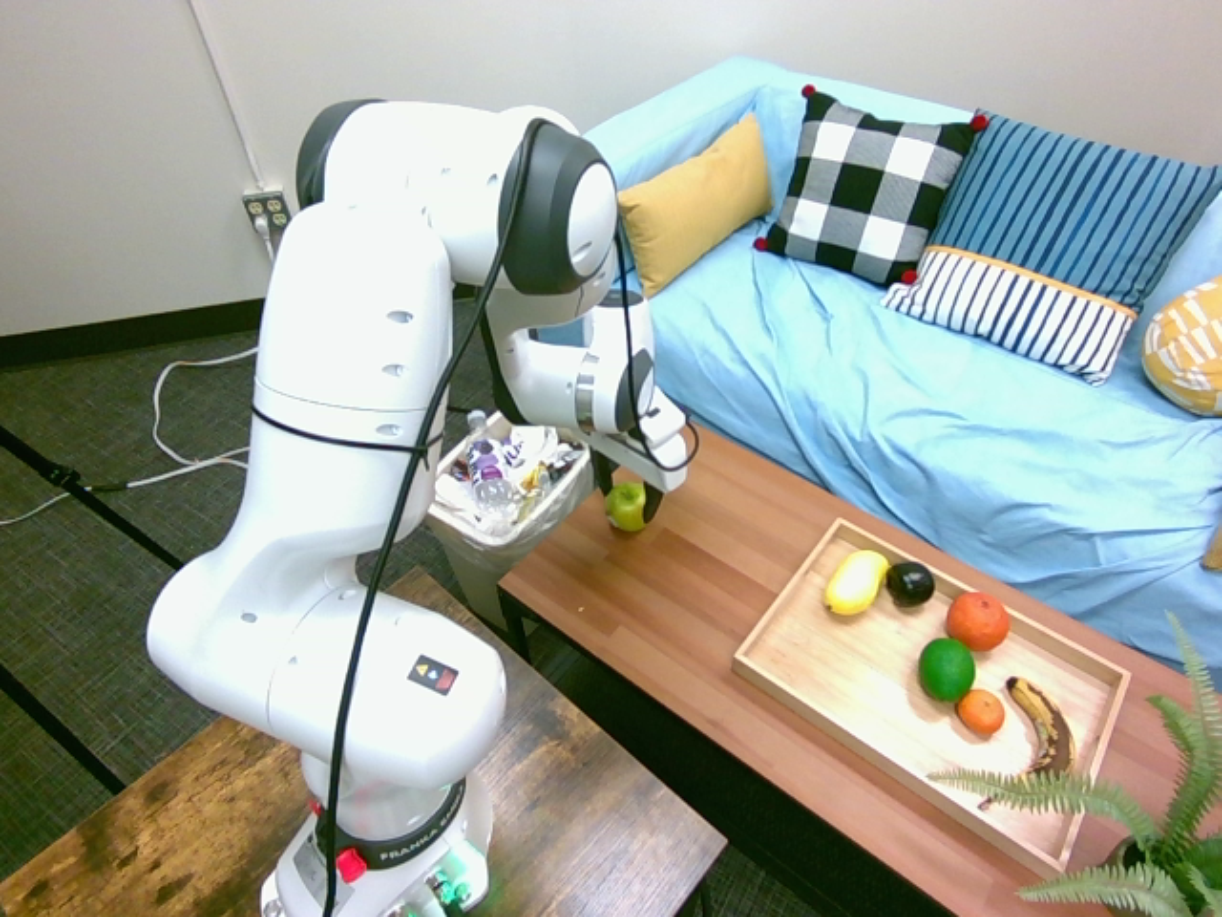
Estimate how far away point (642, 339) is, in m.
0.896
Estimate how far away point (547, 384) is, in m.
0.850
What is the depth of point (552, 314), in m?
0.674
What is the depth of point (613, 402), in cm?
83.7
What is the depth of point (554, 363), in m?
0.855
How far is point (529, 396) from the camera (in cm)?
85.3
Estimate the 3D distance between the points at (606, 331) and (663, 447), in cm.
17.8
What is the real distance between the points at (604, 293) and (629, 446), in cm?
37.7
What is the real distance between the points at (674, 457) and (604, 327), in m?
0.202
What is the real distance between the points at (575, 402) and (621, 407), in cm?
5.2
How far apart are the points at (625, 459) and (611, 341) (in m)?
0.219
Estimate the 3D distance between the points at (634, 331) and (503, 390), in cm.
16.8
